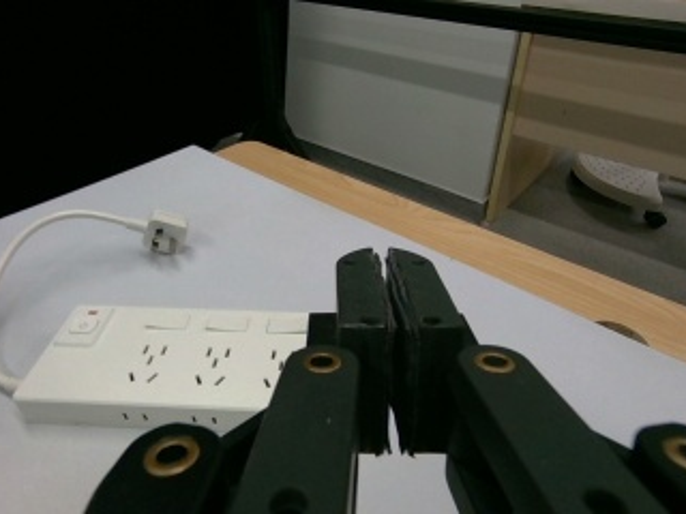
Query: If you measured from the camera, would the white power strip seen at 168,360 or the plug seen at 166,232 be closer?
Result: the white power strip
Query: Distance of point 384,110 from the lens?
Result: 163.0cm
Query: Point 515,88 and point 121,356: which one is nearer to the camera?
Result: point 121,356
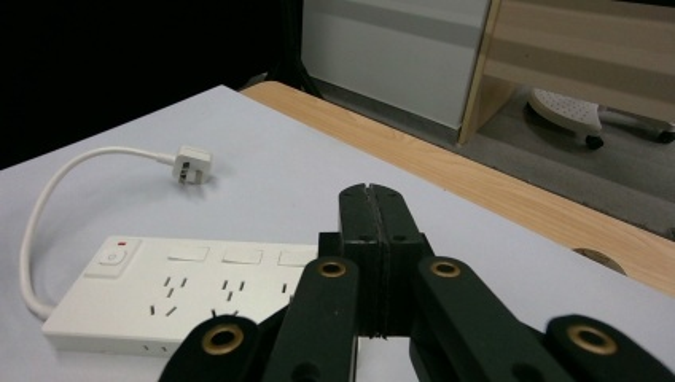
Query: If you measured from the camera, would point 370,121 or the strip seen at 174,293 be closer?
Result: the strip seen at 174,293
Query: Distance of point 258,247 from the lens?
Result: 27.9cm
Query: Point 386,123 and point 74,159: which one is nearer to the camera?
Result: point 74,159
